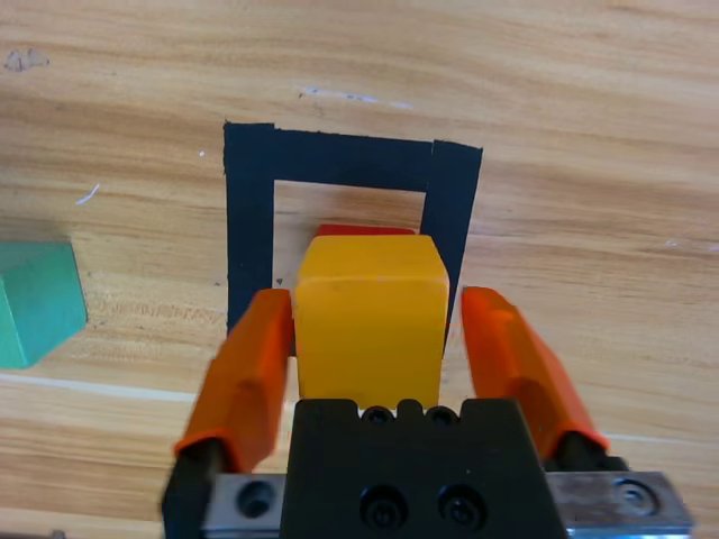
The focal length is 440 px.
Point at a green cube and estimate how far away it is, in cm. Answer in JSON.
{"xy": [43, 311], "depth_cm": 17.6}
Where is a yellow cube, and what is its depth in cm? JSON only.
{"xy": [371, 292], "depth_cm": 10.9}
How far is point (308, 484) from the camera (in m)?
0.068
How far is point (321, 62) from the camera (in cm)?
16.4
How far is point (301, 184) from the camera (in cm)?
18.1
